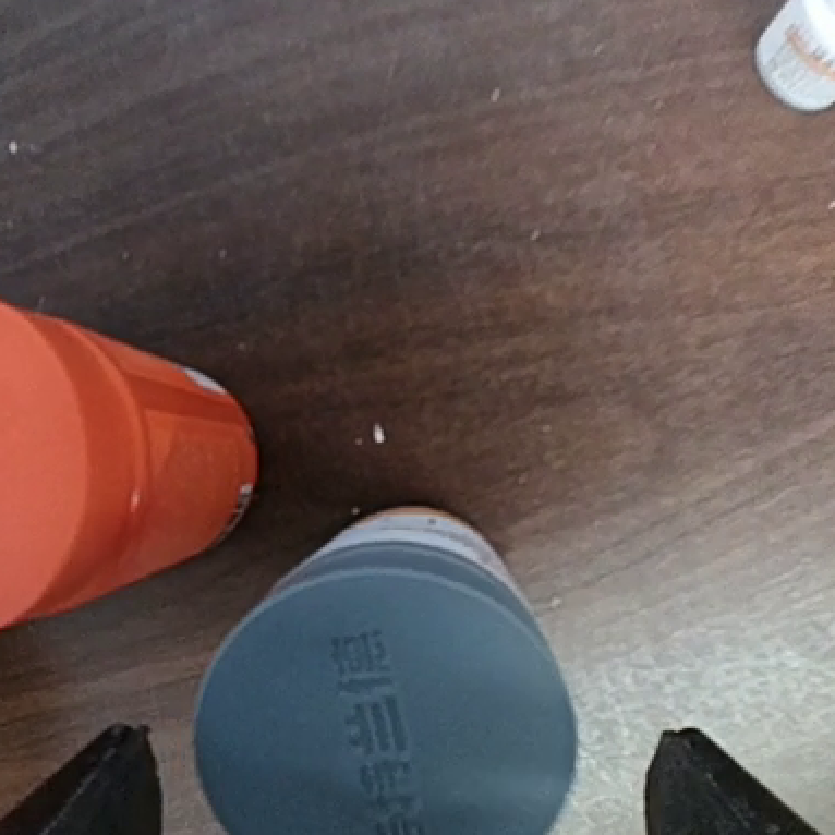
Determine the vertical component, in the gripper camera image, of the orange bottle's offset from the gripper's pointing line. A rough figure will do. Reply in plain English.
I'd say 4 cm up.

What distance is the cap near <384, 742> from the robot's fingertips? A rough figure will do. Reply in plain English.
About 1 cm straight-line.

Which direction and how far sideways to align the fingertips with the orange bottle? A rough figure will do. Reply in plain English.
Should be 5 cm left.

